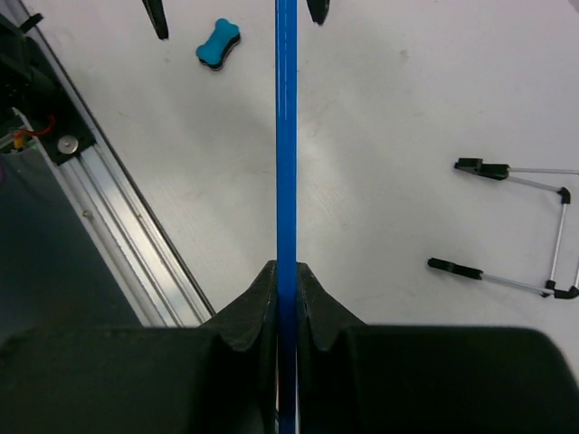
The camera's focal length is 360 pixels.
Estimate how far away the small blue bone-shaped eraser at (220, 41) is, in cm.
53.6
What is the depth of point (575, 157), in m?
0.512
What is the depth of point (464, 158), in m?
0.490
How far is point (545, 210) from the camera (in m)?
0.504
